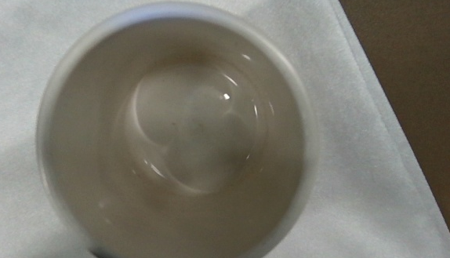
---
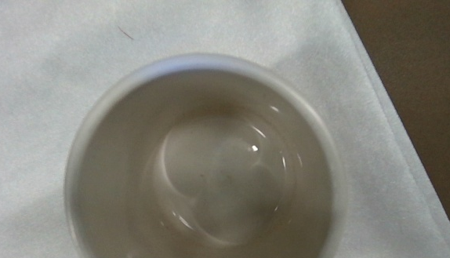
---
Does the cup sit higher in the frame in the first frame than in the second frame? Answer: yes
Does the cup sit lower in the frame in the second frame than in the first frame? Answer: yes
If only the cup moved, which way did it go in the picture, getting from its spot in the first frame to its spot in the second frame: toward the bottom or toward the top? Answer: toward the bottom
